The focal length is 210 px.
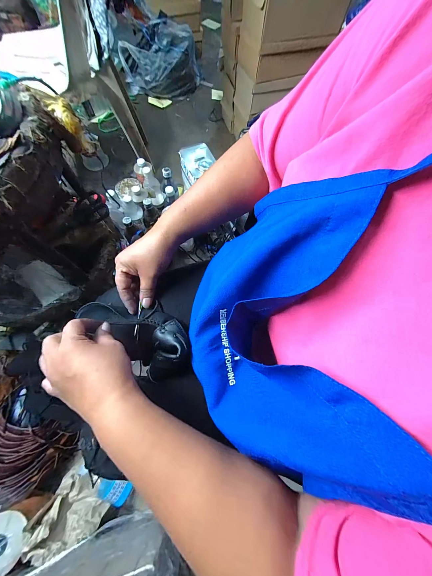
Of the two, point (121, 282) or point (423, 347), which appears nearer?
point (423, 347)

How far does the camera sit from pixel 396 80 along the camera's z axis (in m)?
0.123

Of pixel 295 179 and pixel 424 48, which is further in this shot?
pixel 295 179

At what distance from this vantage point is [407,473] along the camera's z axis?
0.112 m

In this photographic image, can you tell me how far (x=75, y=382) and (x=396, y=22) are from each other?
0.363m

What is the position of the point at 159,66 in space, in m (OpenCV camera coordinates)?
(-0.297, -1.164, 1.064)

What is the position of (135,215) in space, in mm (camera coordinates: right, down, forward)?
(-305, -277, 787)

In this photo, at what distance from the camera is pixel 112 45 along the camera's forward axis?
0.961 m

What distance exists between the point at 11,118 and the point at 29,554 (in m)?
0.792

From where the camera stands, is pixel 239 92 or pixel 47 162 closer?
pixel 47 162

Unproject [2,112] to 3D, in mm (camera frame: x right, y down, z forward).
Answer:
(-313, -258, 300)

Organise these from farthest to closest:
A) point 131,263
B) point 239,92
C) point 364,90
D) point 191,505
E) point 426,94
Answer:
point 239,92
point 131,263
point 191,505
point 364,90
point 426,94

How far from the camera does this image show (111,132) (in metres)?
1.080

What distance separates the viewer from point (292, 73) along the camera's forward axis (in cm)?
77.9

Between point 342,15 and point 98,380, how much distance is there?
4.111ft

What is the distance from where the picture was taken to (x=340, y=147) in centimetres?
14.6

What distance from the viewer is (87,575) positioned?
363 millimetres

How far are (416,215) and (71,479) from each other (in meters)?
0.787

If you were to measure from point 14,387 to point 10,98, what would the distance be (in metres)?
0.714

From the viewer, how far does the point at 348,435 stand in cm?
13.4

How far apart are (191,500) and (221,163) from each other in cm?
35.6

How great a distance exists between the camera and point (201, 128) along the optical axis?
1.116 m

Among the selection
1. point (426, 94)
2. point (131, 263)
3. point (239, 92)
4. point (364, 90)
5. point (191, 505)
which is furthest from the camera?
point (239, 92)
